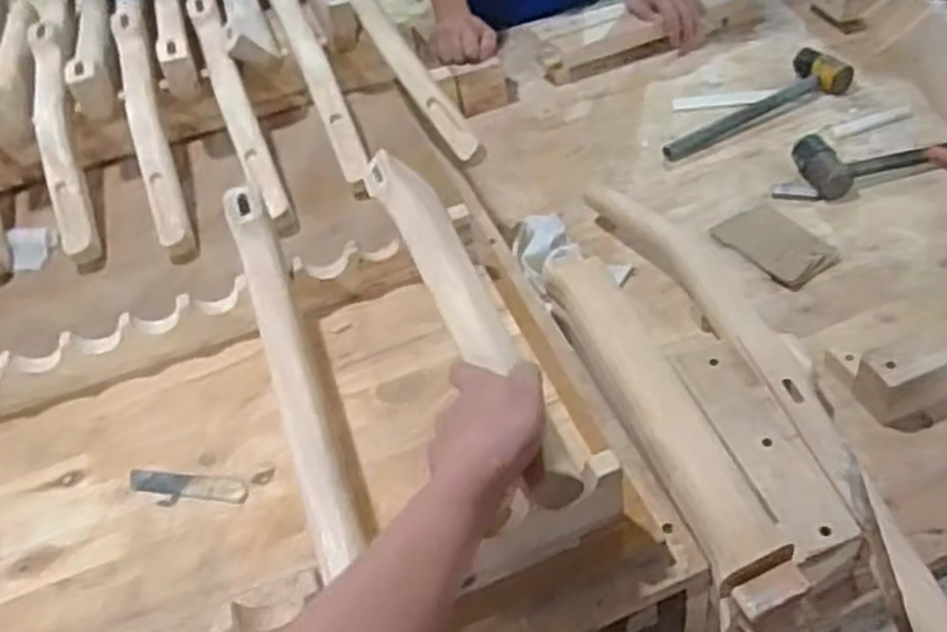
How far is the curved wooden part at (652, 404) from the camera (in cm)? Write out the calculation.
Edges: (569, 255), (758, 575)
Real size parallel to the image plane ≈ 30.8 cm
Size in the image = sqrt((758 - 569)^2 + (575 - 255)^2) = 372 px
Focal length ≈ 830 px
Depth = focal length * real size / size in the image = 830 * 30.8 / 372 = 68.7 cm
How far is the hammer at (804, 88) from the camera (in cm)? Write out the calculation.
Edges: (662, 148), (854, 70)
Real size parallel to the image plane ≈ 30.8 cm
Size in the image = sqrt((854 - 662)^2 + (148 - 70)^2) = 207 px
Depth = focal length * real size / size in the image = 830 * 30.8 / 207 = 123.5 cm
